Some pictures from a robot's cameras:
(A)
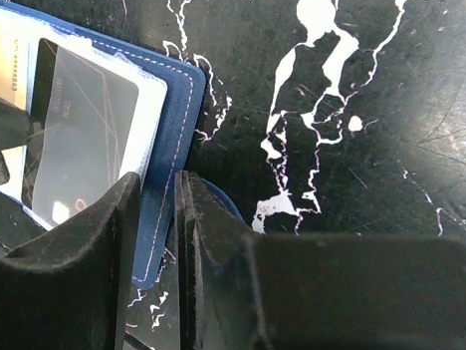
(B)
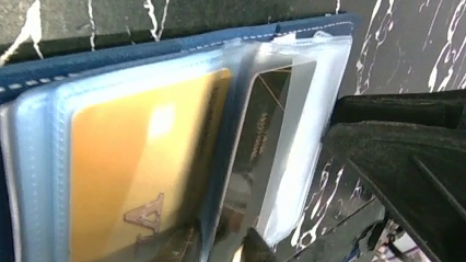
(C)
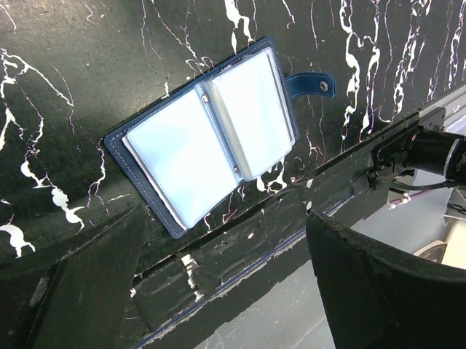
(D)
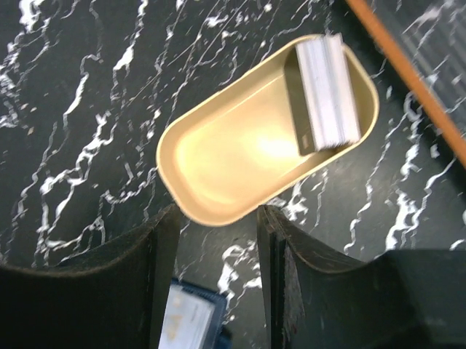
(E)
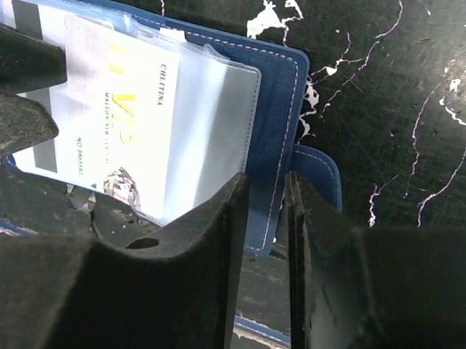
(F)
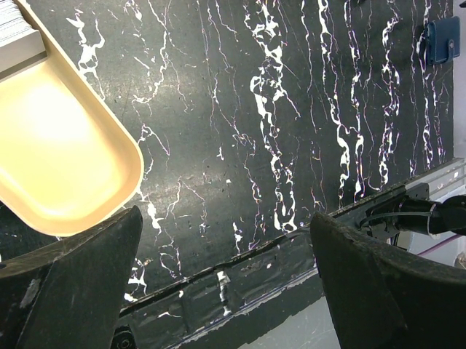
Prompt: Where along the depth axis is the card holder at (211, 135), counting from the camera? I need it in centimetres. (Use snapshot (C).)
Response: Estimated at 22.8 cm.

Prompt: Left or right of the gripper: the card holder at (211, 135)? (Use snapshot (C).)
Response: From what I can see, left.

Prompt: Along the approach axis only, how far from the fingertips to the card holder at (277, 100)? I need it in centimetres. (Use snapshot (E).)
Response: 2.0 cm along the approach axis.

